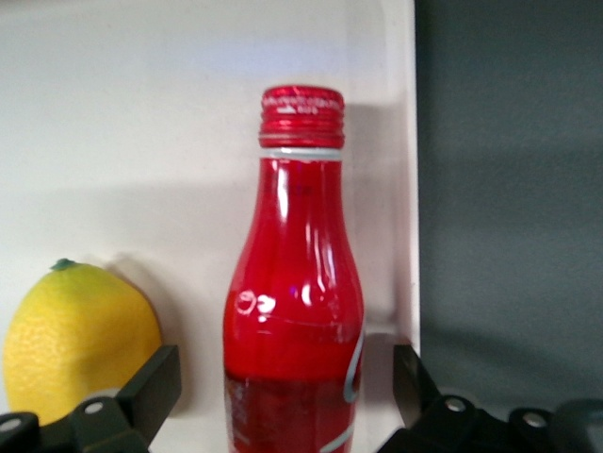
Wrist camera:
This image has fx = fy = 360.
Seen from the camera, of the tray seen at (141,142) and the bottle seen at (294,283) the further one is the tray.
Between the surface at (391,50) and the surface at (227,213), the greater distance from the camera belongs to the surface at (227,213).
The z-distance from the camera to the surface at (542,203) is 6 inches.
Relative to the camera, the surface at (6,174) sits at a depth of 7 inches.
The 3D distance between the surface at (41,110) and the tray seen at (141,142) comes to 2 inches.
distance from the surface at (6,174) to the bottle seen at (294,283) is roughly 7 inches
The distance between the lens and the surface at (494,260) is 6 inches.
